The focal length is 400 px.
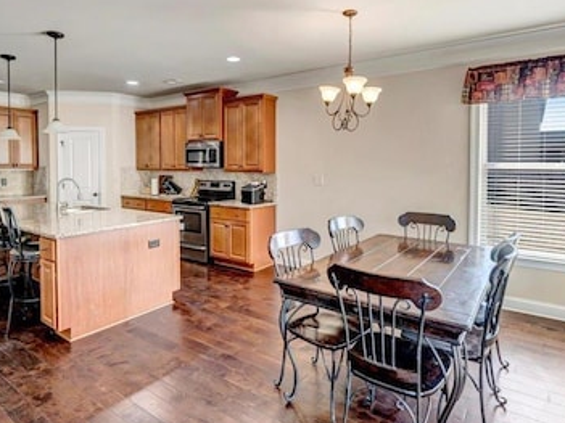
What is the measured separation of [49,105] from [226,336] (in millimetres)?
5120

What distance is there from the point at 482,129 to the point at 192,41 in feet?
9.43

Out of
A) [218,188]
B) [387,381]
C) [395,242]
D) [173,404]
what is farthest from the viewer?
[218,188]

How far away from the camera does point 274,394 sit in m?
2.54

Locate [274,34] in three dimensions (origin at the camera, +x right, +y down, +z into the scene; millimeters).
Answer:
(-75, -1575, 3376)

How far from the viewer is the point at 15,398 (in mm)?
2494

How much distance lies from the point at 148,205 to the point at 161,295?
270 cm

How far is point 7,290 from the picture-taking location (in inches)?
174

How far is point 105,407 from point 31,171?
565cm

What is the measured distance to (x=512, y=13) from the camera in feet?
9.68

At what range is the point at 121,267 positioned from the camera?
355 centimetres

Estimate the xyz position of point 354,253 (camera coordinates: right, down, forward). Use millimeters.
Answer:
(518, 282, 2940)

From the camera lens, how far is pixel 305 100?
4988 millimetres

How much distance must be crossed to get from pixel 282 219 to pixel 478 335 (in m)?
3.38

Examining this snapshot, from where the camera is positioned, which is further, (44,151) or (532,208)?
(44,151)

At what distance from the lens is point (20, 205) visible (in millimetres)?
5327

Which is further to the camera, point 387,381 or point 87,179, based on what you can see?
point 87,179

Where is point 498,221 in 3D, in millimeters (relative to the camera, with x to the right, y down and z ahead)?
(2040, 66, 3847)

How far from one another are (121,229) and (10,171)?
436 cm

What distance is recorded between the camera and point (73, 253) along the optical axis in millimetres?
3175

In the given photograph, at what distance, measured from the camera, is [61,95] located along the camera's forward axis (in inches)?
240

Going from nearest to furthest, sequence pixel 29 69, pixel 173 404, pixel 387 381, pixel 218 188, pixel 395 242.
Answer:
pixel 387 381 → pixel 173 404 → pixel 395 242 → pixel 29 69 → pixel 218 188

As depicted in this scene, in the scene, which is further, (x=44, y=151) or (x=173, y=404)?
(x=44, y=151)
